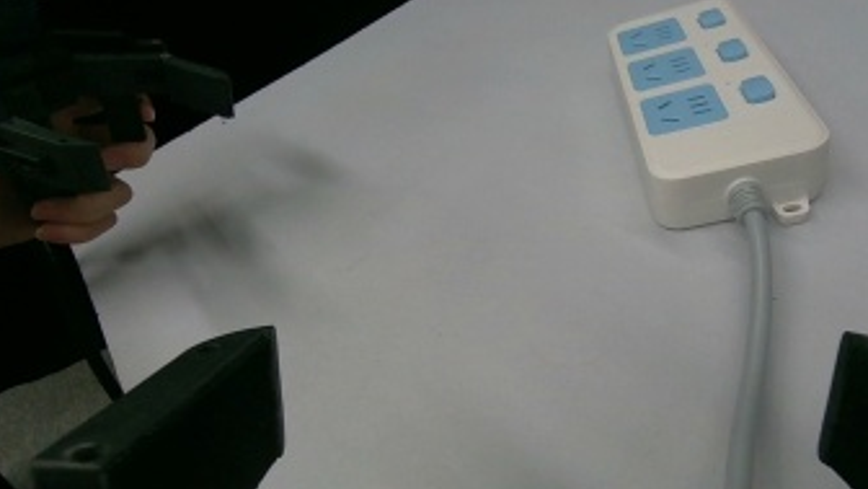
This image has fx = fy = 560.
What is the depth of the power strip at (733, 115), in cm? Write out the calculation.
Actual size ≈ 7.0 cm
Edges: (639, 140), (804, 97)
Size in the image = √((804 - 639)² + (140 - 97)²) = 171 px
Distance from the camera = focal length · actual size / size in the image = 560 · 7.0 / 171 = 22.9 cm
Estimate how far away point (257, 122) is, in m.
0.48
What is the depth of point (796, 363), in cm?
18.6
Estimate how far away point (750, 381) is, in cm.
18.3
